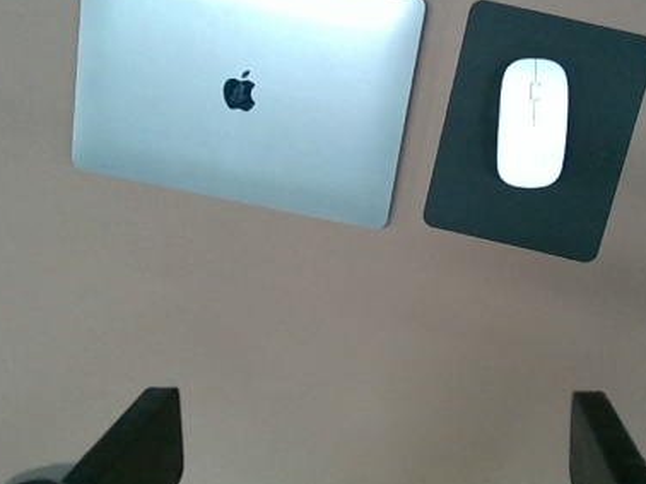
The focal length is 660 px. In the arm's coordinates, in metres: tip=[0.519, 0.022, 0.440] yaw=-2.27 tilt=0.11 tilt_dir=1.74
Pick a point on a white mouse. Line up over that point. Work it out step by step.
White mouse: at (532, 142)
Where the gripper would land: (442, 157)
Gap right in the picture: about 0.078 m
Gap up in the picture: about 0.016 m
Picture right, in the arm's axes = (cos(yaw), sin(yaw)) = (cos(-2.27), sin(-2.27)) = (-0.644, -0.765)
Picture up, in the arm's axes = (-sin(yaw), cos(yaw)) = (0.765, -0.644)
Move = gap right * picture right + gap up * picture up = 0.078 * (-0.644, -0.765) + 0.016 * (0.765, -0.644) = (-0.038, -0.070) m
Goal = tip + move = (0.519, 0.022) + (-0.038, -0.070) = (0.481, -0.048) m
Length of the move = sqrt((-0.038)^2 + (-0.070)^2) = 0.080 m
Lined up to begin with (within 0.02 m)? 0.080 >= 0.02, so no
